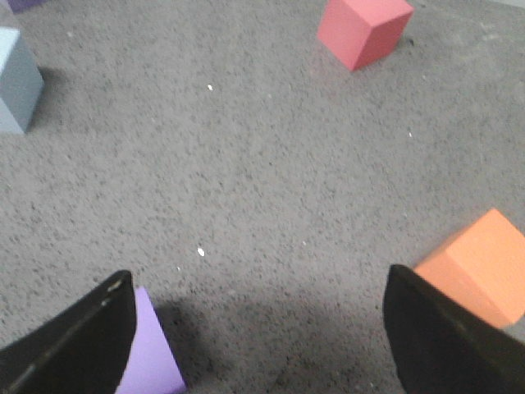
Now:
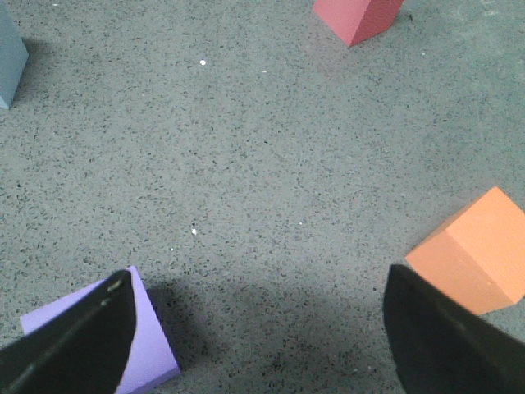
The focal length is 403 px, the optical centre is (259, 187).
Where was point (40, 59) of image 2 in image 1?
[55, 86]
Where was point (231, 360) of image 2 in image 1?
[236, 378]
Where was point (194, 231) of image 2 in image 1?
[200, 250]
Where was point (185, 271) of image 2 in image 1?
[192, 290]
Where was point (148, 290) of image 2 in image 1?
[156, 308]
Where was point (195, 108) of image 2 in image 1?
[203, 132]
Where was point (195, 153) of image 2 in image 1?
[202, 175]
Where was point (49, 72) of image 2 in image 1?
[63, 99]
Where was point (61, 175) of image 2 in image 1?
[74, 197]
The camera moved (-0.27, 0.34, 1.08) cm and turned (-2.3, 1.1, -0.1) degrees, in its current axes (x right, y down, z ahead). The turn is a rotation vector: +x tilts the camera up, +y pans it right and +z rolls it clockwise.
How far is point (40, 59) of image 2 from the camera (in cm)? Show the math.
In image 1: (55, 86)
Lens distortion: small
Corrected for the turn = (55, 86) rotated by (2.3, -1.1, 0.1) degrees = (43, 67)
Disparity in y = 67 − 59 = 8 px, too small to triangulate
Estimated depth ≈ 35.4 cm
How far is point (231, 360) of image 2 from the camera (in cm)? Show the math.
In image 1: (236, 378)
Lens distortion: small
Corrected for the turn = (236, 378) rotated by (2.3, -1.1, 0.1) degrees = (228, 359)
Disparity in x = 228 − 231 = -3 px, too small to triangulate
Estimated depth ≈ 26.8 cm
